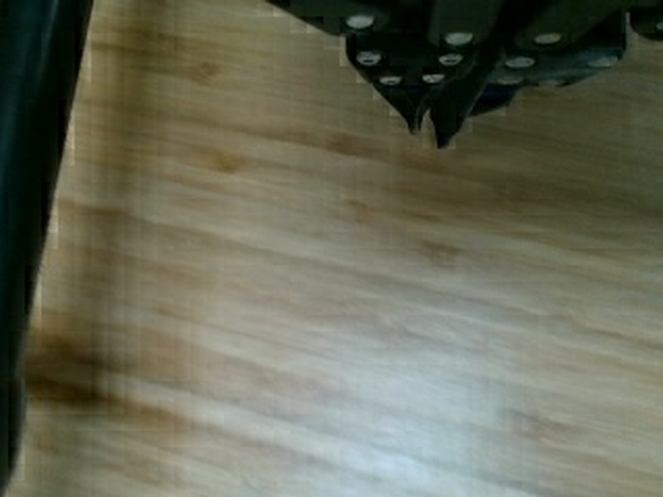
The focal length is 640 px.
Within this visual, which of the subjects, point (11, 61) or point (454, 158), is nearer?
point (11, 61)

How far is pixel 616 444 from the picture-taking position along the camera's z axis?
19.5cm

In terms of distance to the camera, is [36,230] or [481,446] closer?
[36,230]

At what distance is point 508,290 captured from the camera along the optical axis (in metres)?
0.20

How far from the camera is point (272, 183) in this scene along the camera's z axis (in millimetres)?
219

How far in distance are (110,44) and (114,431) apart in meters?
0.14

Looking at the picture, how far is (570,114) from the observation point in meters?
0.21

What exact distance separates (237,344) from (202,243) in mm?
37

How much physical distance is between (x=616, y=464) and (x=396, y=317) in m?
0.08

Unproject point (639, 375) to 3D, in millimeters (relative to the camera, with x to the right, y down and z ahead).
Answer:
(92, 38, 197)

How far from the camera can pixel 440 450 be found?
200mm

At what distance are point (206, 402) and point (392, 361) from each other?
0.206ft

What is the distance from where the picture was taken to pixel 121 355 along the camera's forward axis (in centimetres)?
21.6

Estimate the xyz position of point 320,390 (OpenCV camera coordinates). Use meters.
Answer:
(-0.004, 0.046, 0.207)

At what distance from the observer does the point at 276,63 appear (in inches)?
8.85

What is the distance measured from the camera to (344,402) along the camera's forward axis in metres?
0.20

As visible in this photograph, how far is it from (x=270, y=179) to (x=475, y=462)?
113mm

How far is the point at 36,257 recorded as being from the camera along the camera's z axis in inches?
6.04

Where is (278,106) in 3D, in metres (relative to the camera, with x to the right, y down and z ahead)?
(-0.018, -0.050, 0.223)

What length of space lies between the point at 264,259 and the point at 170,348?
43 millimetres
